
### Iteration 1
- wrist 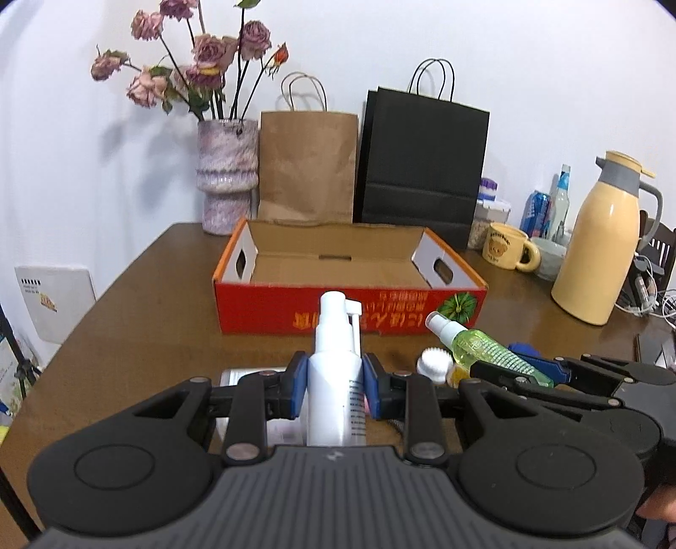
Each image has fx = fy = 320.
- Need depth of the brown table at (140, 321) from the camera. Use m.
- About 0.348 meters
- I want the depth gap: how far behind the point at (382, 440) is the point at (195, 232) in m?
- About 0.389 meters

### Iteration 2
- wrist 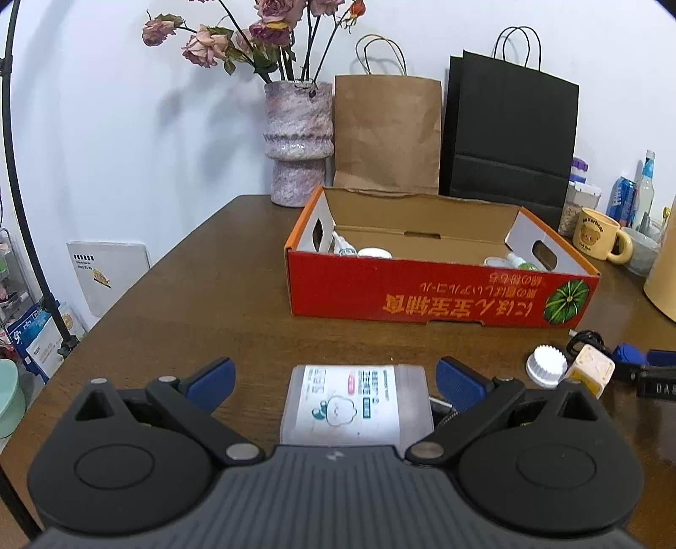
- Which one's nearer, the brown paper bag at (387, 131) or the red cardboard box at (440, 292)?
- The red cardboard box

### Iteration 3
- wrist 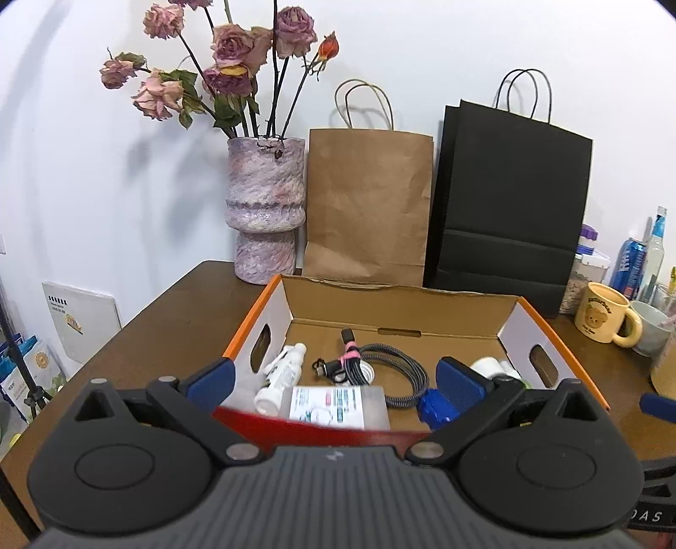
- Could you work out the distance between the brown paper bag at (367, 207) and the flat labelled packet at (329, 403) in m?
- About 0.342 meters
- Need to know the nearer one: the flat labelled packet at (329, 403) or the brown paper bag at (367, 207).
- The flat labelled packet
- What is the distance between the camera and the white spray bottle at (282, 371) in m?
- About 0.283 meters

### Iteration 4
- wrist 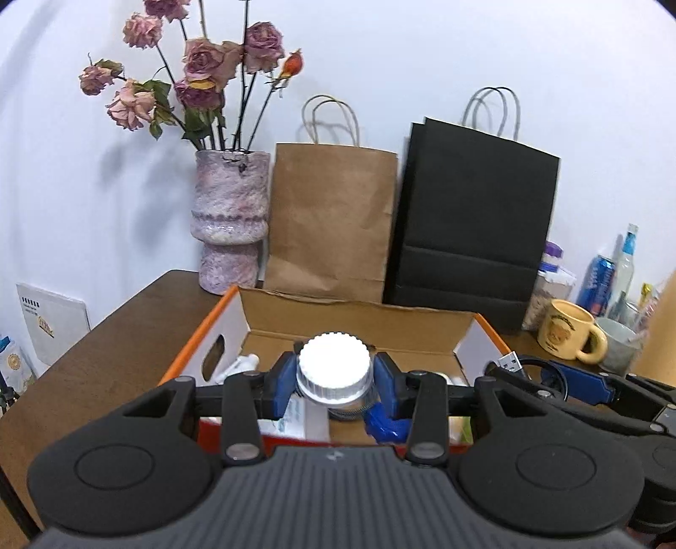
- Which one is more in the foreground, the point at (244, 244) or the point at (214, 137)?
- The point at (214, 137)
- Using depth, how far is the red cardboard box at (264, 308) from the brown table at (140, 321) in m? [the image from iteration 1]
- About 0.176 meters
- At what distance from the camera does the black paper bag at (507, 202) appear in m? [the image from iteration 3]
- About 0.420 meters
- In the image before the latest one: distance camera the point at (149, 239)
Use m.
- About 0.637 meters
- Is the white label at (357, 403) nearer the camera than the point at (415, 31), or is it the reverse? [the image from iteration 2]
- The white label at (357, 403)
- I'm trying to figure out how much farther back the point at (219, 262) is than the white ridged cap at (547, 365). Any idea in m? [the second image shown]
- About 0.175 meters
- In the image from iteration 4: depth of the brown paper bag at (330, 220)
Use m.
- About 0.506 meters
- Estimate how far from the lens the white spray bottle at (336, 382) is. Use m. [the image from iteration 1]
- About 0.131 meters
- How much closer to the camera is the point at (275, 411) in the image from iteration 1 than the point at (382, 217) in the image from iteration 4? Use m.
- 0.409 meters
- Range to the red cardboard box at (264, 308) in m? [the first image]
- About 0.338 meters
